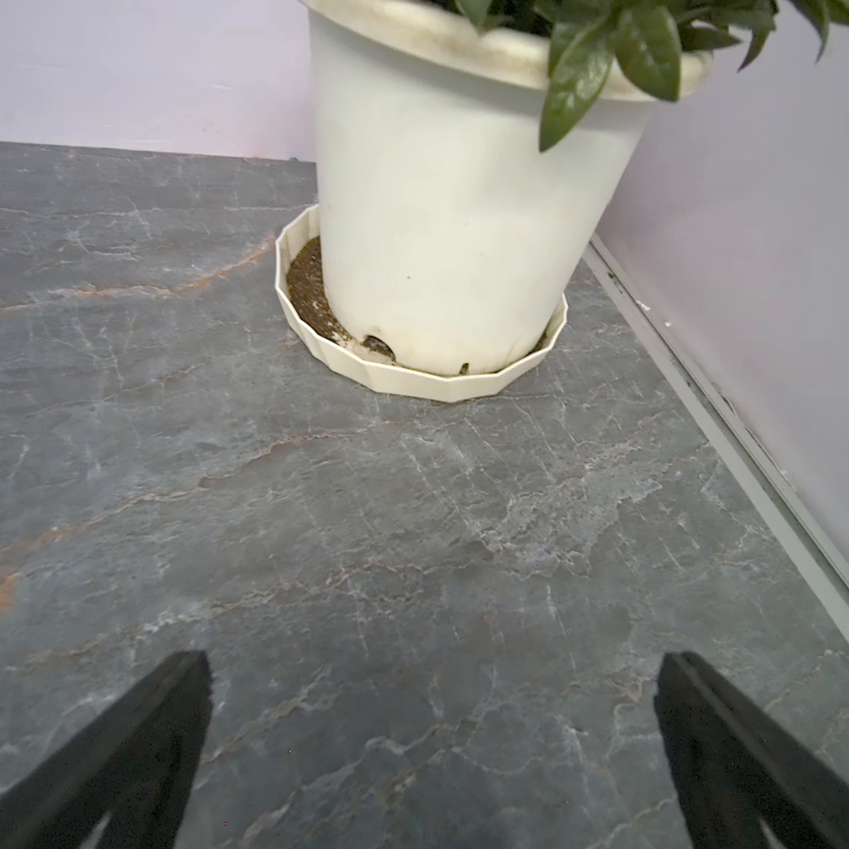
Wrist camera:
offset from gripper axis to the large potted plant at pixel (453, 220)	right 0.7 centimetres, up 7.0 centimetres
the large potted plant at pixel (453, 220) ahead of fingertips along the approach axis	11.1 centimetres
